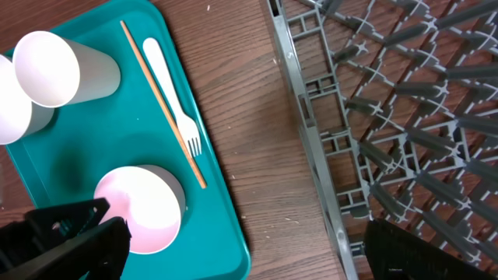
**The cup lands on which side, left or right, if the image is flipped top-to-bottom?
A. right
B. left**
B

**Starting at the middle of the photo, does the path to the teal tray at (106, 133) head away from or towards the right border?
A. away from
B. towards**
A

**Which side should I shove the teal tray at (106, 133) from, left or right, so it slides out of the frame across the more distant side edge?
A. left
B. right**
A

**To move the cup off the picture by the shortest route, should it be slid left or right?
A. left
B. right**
A

